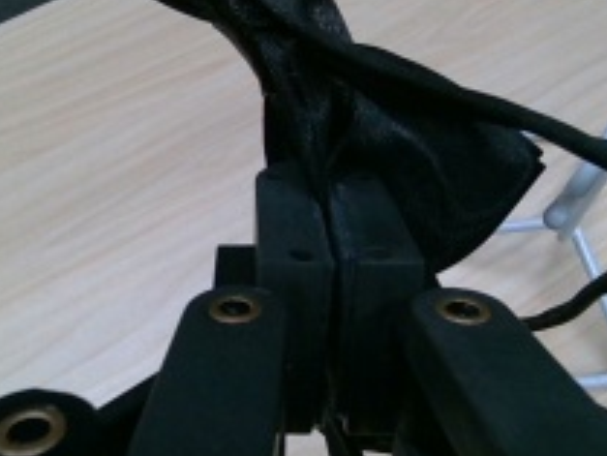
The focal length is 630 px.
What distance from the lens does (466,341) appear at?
7.3 centimetres

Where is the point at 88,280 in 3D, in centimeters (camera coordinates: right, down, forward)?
(-11.4, 2.7, 32.7)

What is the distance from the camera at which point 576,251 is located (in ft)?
1.046

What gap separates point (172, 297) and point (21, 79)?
186 mm

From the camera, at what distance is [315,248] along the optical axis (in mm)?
90

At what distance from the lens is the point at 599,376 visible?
288 mm

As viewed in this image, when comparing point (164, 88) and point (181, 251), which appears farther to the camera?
point (164, 88)

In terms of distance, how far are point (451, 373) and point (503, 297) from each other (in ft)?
0.842

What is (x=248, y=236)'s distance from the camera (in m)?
0.333

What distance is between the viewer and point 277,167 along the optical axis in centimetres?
12.0

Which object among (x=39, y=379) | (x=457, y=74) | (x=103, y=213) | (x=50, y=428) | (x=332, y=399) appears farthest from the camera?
(x=457, y=74)

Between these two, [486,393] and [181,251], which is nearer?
[486,393]

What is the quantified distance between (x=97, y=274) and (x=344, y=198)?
0.254m

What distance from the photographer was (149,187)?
1.147ft

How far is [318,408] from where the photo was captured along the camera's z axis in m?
0.089

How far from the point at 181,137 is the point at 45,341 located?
0.135 m

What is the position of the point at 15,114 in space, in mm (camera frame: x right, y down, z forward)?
(-178, -70, 378)

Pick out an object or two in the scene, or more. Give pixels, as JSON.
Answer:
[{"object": "bow tie", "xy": [338, 114]}]
